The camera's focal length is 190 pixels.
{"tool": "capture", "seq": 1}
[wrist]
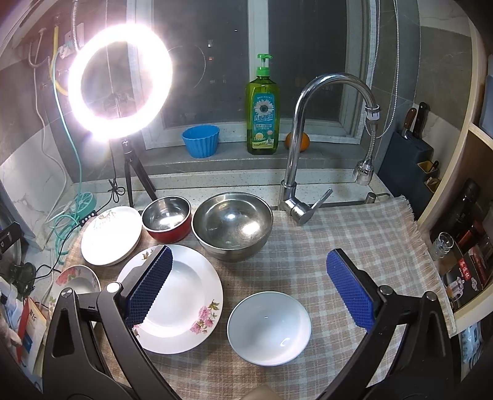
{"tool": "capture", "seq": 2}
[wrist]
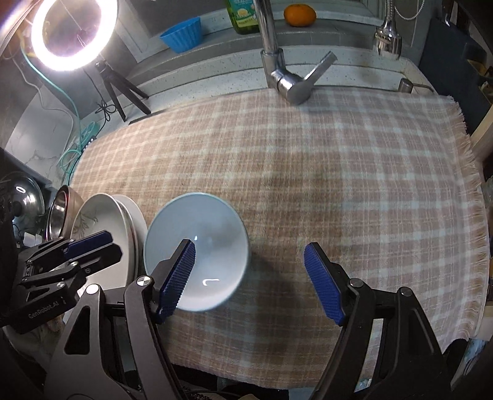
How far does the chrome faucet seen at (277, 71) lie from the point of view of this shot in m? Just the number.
0.248
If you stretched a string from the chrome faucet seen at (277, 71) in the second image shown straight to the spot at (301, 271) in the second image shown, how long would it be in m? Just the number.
0.280
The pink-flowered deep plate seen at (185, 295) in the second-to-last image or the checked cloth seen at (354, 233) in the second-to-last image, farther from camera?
checked cloth
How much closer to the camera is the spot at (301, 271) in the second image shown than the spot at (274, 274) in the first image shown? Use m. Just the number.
0.137
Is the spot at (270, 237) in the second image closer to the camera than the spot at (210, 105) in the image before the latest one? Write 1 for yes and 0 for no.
1
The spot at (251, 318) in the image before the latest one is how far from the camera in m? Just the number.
0.225
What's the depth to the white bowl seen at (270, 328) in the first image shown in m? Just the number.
0.220
